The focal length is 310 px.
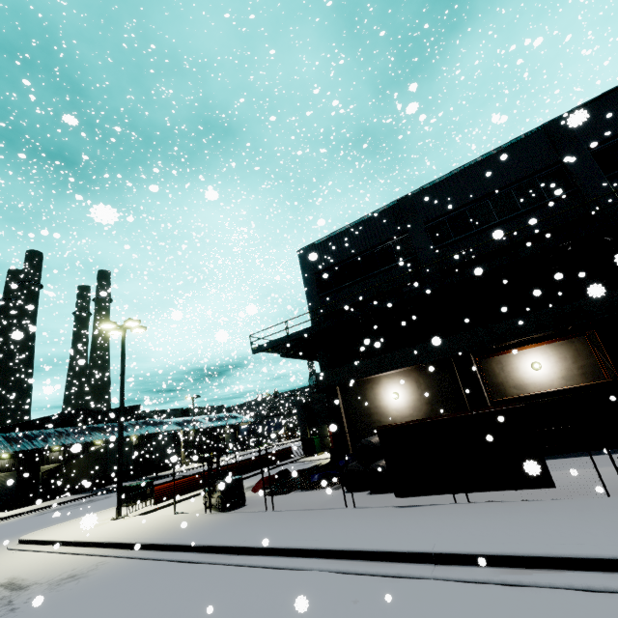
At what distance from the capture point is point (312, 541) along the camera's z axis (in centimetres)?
726

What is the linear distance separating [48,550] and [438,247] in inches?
907

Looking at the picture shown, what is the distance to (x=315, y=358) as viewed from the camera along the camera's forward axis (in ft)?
85.8

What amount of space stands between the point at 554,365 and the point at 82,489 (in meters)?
54.0

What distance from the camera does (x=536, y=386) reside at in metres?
14.4

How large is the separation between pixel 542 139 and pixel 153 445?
1717 inches

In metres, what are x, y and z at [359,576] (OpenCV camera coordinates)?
(0.97, 5.11, 5.89)

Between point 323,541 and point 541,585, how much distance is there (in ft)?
13.8

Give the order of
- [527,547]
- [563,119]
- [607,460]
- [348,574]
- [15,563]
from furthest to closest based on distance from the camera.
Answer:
[563,119]
[15,563]
[607,460]
[348,574]
[527,547]

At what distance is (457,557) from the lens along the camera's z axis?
5508mm

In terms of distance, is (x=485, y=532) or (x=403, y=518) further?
(x=403, y=518)

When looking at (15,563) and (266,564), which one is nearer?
(266,564)

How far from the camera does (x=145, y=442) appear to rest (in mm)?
36438

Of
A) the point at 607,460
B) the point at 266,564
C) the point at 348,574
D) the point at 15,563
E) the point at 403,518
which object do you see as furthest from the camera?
the point at 15,563

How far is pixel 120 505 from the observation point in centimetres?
1524

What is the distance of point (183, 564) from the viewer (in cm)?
827

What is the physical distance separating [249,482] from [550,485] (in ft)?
55.7

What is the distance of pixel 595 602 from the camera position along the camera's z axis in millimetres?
4098

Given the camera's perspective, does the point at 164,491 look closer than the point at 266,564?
No

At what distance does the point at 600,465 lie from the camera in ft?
30.7

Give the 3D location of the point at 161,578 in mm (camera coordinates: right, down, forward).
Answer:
(-3611, 6619, 7578)

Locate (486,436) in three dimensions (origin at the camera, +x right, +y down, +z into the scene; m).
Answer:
(4.60, 3.32, 8.02)

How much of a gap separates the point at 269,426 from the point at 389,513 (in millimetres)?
69571
